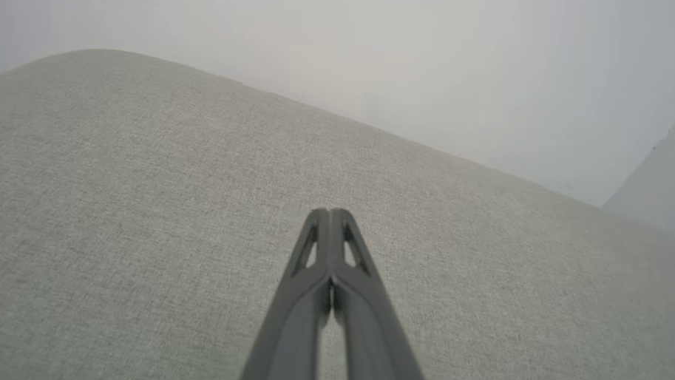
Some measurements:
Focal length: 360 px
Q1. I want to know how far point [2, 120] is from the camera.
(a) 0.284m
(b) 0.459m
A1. a

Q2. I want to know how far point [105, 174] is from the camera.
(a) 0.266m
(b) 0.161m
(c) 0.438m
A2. a

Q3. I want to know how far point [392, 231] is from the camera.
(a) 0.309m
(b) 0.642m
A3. a

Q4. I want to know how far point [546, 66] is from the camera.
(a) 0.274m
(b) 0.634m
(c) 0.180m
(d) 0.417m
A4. b

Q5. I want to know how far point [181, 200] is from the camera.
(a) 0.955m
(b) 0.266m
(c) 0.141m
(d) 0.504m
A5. b

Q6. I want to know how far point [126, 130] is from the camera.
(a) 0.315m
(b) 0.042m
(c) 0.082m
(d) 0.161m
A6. a

